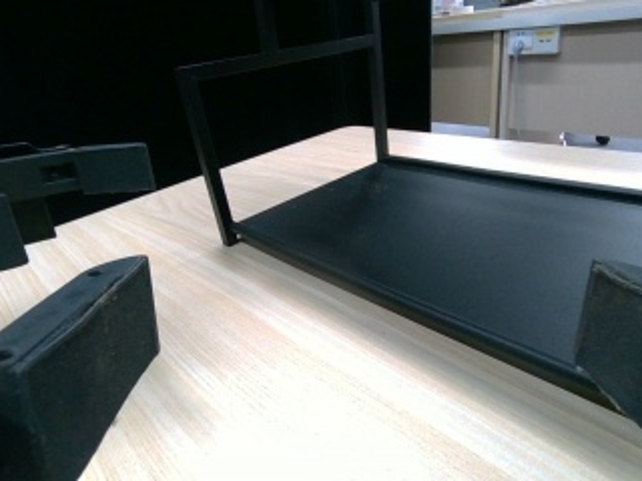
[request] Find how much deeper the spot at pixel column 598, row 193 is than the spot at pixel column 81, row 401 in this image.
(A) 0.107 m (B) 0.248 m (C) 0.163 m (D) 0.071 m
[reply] B
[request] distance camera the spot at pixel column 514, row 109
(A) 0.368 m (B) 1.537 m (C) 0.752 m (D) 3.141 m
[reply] B
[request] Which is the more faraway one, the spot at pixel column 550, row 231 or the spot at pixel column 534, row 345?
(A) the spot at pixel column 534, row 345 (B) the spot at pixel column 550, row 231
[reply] B
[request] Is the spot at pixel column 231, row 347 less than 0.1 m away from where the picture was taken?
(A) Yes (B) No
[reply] B
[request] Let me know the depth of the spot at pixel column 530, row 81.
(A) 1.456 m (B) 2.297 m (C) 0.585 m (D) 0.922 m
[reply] A
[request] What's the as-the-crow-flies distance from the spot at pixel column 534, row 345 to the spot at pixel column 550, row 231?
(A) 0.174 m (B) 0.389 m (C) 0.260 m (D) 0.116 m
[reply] D
